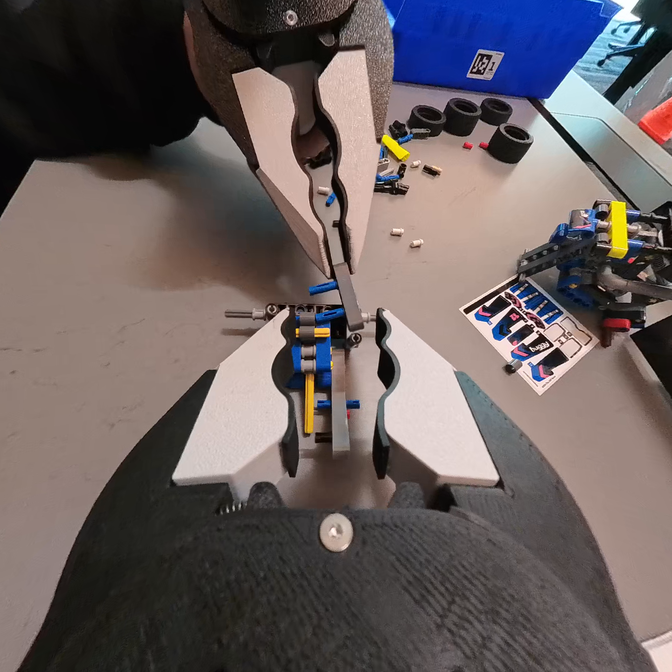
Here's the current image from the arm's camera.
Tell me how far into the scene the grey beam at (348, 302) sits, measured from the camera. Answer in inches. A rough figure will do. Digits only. 6
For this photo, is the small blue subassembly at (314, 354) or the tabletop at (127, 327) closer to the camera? small blue subassembly
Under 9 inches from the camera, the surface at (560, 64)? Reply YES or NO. NO
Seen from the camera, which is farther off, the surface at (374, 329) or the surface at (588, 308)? surface at (588, 308)
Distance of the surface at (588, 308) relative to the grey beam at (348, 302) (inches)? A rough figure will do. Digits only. 9
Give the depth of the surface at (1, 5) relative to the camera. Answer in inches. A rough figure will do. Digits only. 7
